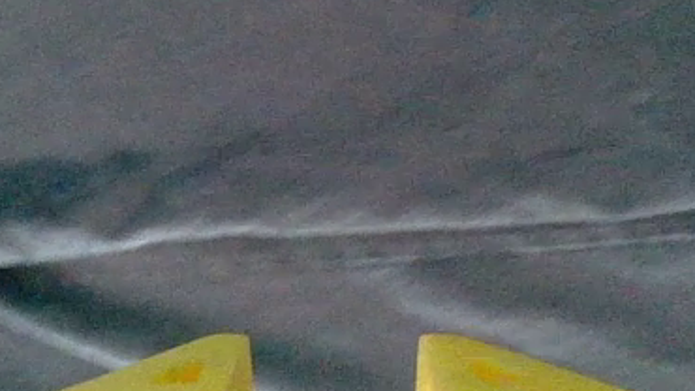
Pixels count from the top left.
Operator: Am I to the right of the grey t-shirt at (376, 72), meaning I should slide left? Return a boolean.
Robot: false
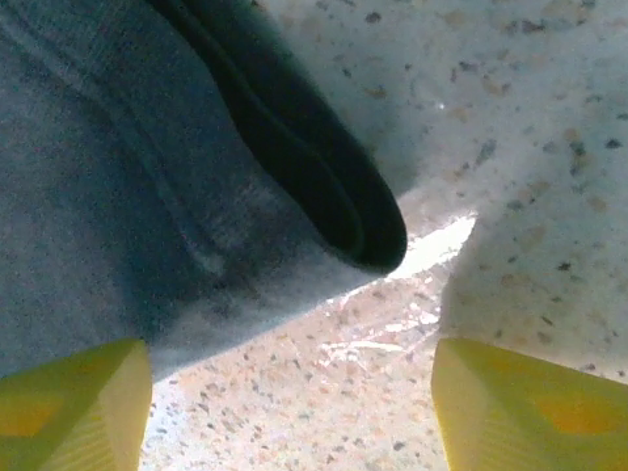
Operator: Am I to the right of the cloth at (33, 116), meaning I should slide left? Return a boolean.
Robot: true
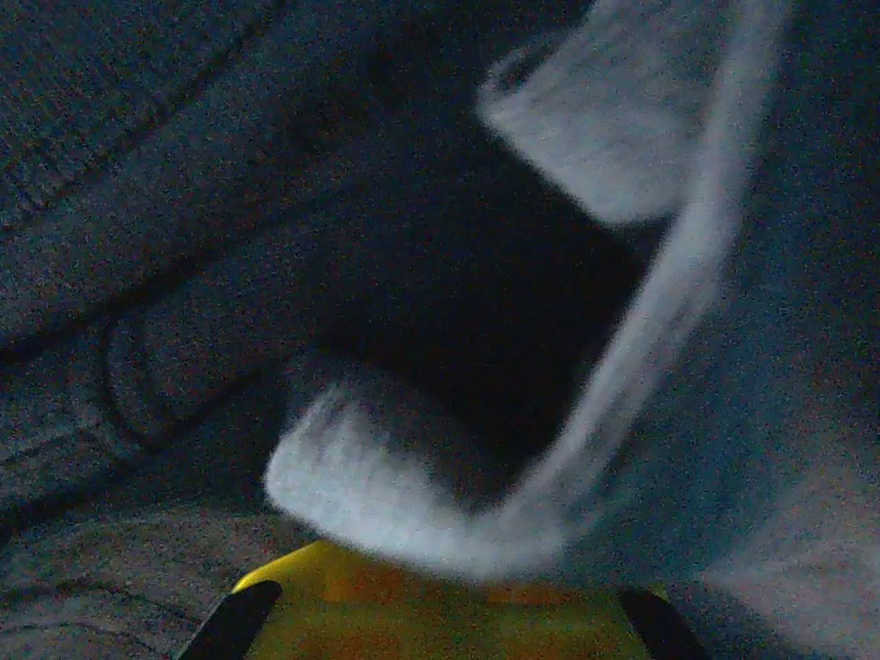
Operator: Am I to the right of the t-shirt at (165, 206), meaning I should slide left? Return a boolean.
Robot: true
